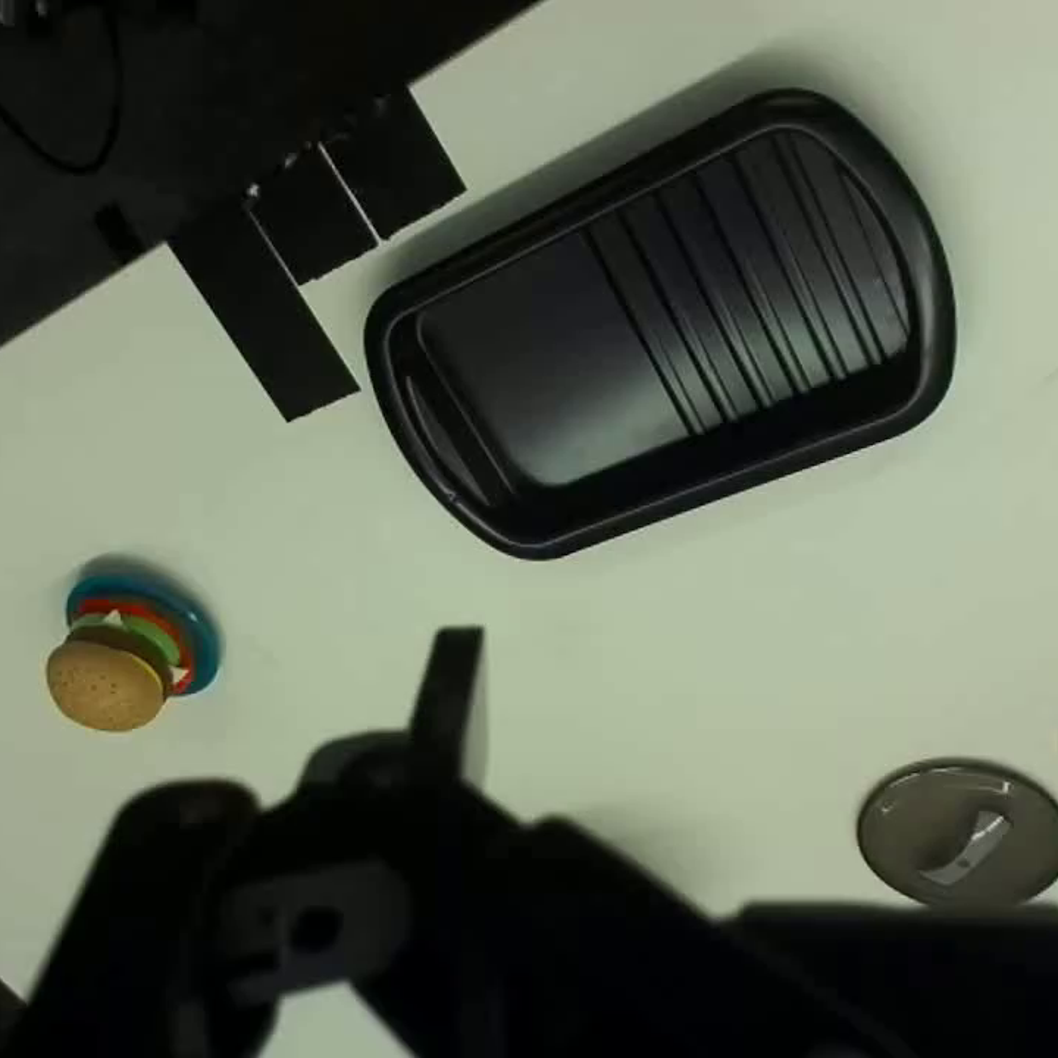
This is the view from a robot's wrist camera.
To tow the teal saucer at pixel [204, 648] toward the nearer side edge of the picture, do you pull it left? yes
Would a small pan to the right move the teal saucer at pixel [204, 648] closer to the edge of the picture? yes
